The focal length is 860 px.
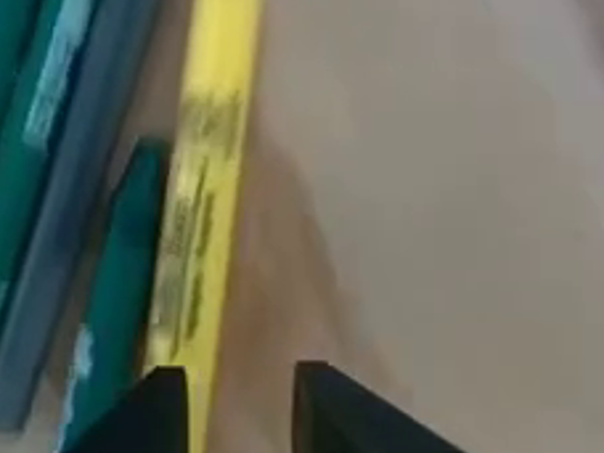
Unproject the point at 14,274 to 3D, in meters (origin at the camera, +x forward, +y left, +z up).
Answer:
(0.120, 0.042, -0.007)

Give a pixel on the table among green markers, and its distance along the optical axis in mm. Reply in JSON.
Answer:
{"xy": [6, 147], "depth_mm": 117}

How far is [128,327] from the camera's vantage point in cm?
12.0

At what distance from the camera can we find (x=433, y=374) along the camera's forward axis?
0.418ft

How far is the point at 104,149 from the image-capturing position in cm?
12.1

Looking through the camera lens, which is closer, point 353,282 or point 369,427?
point 369,427

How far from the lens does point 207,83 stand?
0.385 feet

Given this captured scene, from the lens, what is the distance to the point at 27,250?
0.12 m

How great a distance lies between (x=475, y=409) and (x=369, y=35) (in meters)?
0.06

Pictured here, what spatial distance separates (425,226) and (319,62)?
0.03 meters

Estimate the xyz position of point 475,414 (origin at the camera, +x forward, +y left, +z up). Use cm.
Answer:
(12.8, -2.4, -2.7)

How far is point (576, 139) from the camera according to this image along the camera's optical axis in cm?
12.5

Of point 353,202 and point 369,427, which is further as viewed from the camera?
point 353,202

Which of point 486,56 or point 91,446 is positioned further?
point 486,56

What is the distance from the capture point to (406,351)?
127 millimetres

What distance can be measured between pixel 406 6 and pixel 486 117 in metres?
0.02

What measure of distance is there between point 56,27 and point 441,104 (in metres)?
0.05

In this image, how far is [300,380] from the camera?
0.10 meters

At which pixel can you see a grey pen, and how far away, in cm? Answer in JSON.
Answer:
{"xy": [109, 67], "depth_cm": 11.9}

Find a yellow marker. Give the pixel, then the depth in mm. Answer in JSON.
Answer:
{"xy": [213, 147], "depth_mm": 117}
